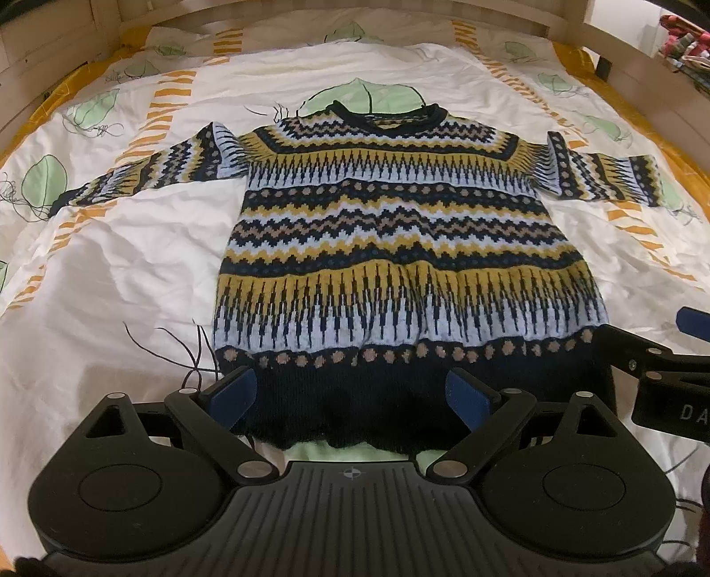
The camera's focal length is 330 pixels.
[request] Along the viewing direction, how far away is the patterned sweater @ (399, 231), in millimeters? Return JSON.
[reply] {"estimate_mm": 325}
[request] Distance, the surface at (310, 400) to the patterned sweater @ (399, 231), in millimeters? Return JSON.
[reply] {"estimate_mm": 189}
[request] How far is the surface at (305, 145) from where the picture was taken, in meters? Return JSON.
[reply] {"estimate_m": 0.438}
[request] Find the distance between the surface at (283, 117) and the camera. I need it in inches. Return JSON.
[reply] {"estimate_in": 20.5}
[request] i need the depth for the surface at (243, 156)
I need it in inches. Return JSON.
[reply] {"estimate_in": 16.3}
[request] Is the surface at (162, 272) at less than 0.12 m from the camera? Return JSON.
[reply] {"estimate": false}
